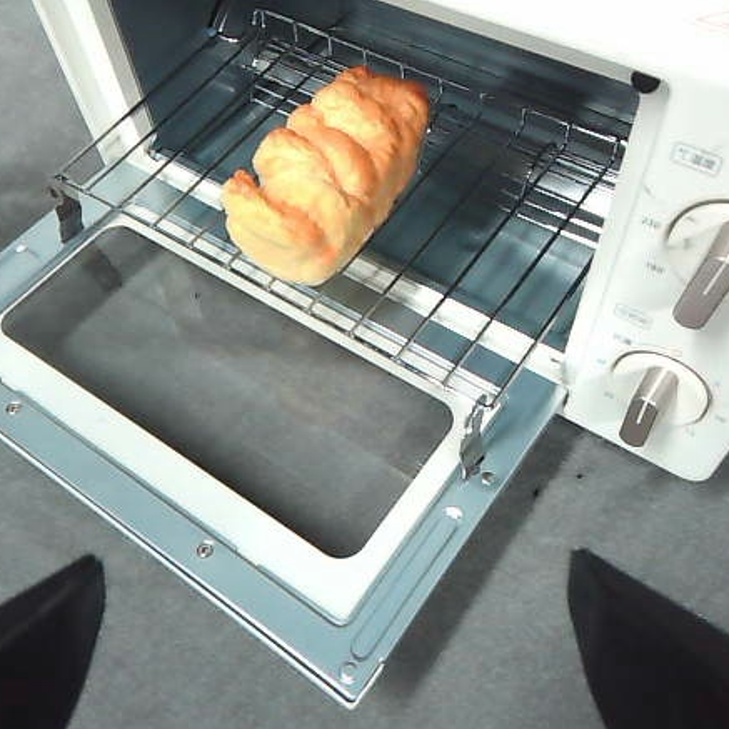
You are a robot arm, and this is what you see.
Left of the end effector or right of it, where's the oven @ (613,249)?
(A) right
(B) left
A
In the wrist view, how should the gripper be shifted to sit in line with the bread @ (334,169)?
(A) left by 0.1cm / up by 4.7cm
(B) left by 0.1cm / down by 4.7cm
A
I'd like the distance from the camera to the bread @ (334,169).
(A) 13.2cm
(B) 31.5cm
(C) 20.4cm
B
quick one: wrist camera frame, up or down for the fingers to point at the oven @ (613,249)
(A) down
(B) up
B
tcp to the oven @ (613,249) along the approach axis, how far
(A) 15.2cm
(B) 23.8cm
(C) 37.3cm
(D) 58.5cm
A
